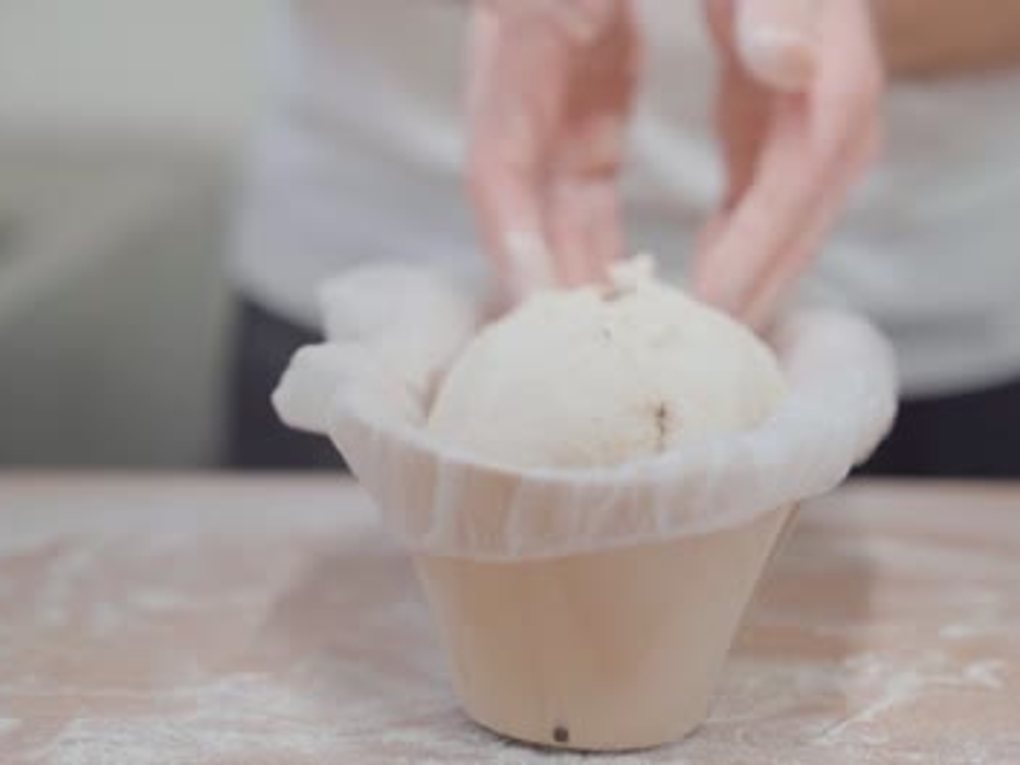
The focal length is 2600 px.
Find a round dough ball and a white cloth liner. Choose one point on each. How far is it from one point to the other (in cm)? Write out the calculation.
Round dough ball: pixel (604, 378), depth: about 89.6 cm
White cloth liner: pixel (569, 505), depth: about 83.0 cm
Gap across the image: about 4.2 cm
Depth gap = 89.6 - 83.0 = 6.6 cm
Total distance = sqrt(gap across the image^2 + depth gap^2) = sqrt(4.2^2 + 6.6^2) = 7.8 cm
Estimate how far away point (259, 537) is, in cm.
112.8
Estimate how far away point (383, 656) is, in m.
0.988
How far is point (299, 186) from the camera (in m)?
1.343
